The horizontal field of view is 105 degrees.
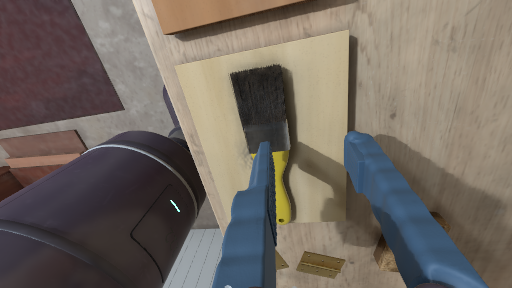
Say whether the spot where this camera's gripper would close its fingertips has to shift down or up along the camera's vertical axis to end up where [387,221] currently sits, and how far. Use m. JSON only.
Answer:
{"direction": "down", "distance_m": 0.031}

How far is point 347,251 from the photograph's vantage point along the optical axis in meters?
0.35

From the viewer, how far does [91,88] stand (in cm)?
121.9

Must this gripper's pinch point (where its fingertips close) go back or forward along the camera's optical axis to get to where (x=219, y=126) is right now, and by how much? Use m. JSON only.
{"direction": "forward", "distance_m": 0.040}

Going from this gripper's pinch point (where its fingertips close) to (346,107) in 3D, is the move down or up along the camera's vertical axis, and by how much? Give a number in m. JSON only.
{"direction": "up", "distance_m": 0.052}

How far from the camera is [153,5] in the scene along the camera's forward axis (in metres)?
0.19

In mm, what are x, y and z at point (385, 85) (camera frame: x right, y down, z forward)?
(142, -64, 216)

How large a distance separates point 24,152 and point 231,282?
2.28 meters

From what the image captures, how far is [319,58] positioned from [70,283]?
0.36 metres

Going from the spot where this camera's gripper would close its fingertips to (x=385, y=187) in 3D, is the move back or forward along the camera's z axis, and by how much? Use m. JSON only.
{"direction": "back", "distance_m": 0.086}

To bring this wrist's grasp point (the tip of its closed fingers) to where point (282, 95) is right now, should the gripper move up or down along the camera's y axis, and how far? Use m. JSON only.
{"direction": "up", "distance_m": 0.063}

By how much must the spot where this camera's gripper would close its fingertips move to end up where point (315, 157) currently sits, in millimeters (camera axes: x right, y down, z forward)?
(57, 5, 45)

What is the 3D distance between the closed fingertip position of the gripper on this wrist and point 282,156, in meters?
0.04

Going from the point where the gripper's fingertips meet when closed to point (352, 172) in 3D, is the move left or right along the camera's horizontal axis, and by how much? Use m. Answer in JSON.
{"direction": "right", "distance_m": 0.062}

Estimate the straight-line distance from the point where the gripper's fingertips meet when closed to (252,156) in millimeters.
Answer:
47

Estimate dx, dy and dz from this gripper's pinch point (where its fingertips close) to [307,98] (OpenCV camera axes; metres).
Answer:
(0.039, -0.062, 0.012)

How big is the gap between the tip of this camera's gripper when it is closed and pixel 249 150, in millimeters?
43

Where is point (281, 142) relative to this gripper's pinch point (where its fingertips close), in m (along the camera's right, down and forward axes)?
(0.012, -0.014, 0.022)

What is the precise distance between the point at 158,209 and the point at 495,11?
47.6 cm

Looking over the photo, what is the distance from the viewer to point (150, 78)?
115.1cm
